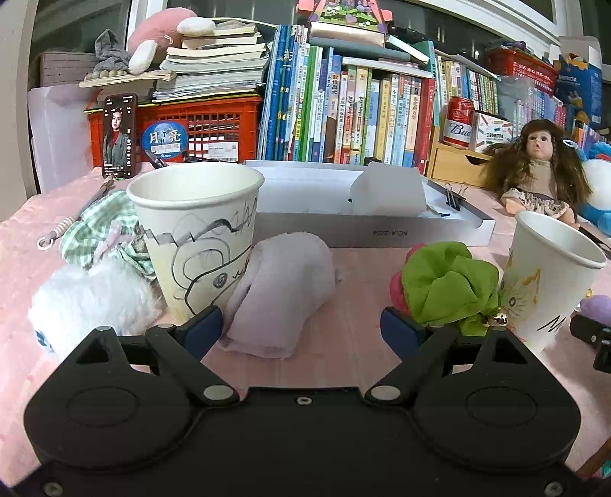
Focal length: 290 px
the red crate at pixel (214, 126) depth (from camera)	49 cm
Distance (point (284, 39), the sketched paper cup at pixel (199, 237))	49 cm
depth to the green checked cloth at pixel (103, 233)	18 cm
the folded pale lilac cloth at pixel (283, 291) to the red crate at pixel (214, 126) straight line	45 cm
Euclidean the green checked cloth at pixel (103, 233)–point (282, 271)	15 cm
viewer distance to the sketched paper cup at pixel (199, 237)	13 cm
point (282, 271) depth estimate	15 cm
